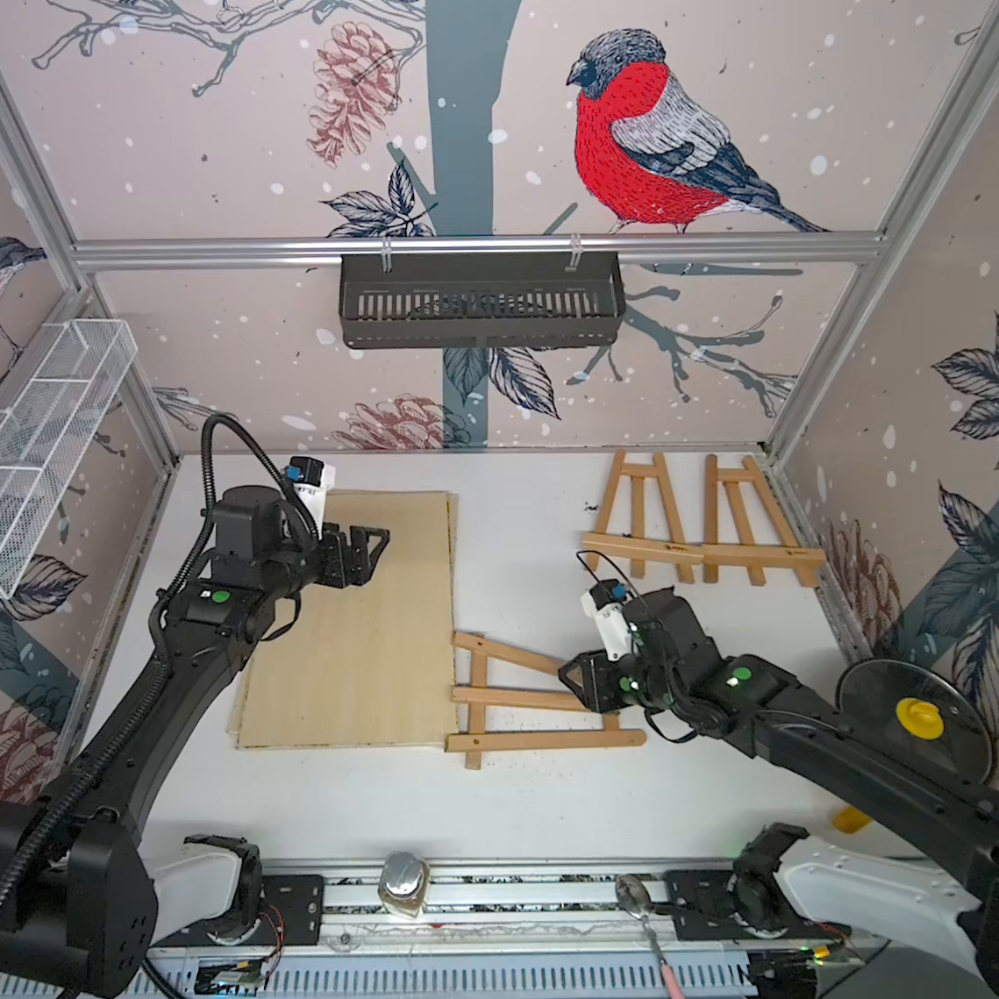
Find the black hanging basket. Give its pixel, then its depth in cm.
(574, 300), 95.3 cm
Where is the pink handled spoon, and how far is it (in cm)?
(631, 892), 77.5 cm
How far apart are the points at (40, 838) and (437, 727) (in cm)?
54.7
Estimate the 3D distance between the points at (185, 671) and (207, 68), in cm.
73.4
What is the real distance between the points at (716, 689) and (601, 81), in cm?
74.7
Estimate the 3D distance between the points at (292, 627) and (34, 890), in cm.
31.5
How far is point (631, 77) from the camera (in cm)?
80.6
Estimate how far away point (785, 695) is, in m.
0.57
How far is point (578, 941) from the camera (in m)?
0.73
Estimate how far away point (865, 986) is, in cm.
70.0
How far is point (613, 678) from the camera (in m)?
0.73
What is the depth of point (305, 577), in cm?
69.5
